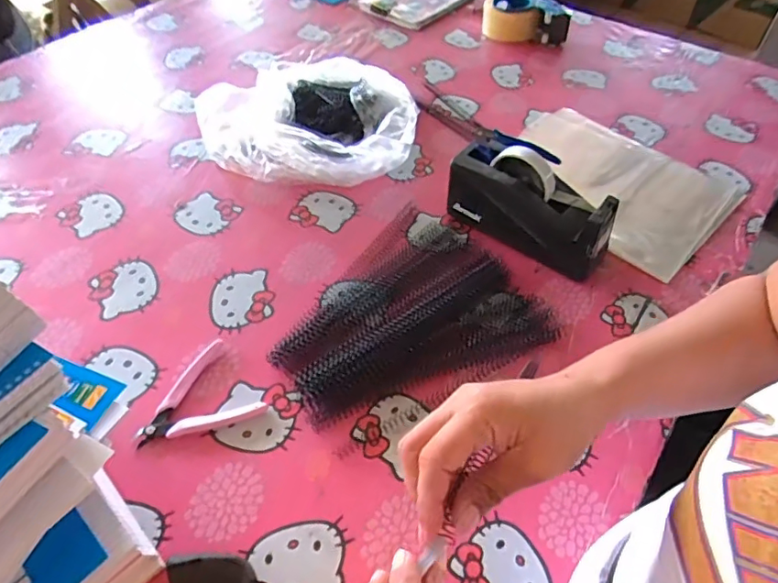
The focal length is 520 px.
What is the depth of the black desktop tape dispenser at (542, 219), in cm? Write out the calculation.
Edge pixels: (452, 161), (609, 242)
True size parallel to the image plane ~ 21.8 cm
Size in pixels = sqrt((609 - 452)**2 + (242 - 161)**2) = 177 px
Distance from the camera = focal length * true size / size in pixels = 520 * 21.8 / 177 = 64.0 cm
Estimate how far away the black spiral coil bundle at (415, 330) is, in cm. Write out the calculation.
Edge pixels: (493, 254), (319, 428)
True size parallel to the image plane ~ 28.1 cm
Size in pixels = sqrt((493 - 319)**2 + (428 - 254)**2) = 246 px
Distance from the camera = focal length * true size / size in pixels = 520 * 28.1 / 246 = 59.4 cm
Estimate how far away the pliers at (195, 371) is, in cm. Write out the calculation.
Edge pixels: (137, 446), (268, 406)
True size parallel to the image plane ~ 13.8 cm
Size in pixels = sqrt((268 - 137)**2 + (446 - 406)**2) = 137 px
Distance from the camera = focal length * true size / size in pixels = 520 * 13.8 / 137 = 52.4 cm
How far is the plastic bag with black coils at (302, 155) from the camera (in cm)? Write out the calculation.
Edge pixels: (195, 114), (418, 114)
True size parallel to the image plane ~ 33.7 cm
Size in pixels = 418 - 195 = 223 px
Distance from the camera = focal length * true size / size in pixels = 520 * 33.7 / 223 = 78.6 cm
